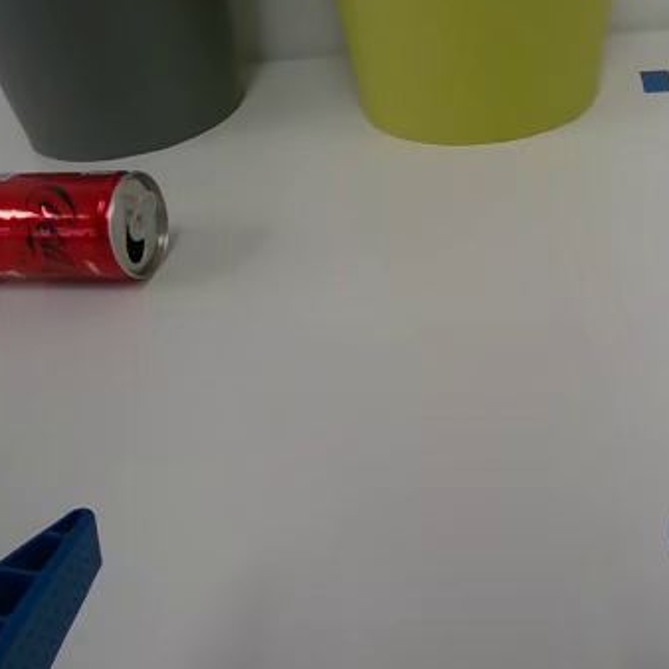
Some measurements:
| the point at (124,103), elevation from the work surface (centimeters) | 3.5 |
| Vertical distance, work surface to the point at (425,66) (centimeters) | 5.0 |
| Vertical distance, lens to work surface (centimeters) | 20.5 |
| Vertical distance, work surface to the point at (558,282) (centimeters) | 0.0 |
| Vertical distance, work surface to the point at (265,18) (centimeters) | 3.3 |
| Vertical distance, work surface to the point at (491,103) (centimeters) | 2.5 |
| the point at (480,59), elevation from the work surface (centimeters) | 5.3 |
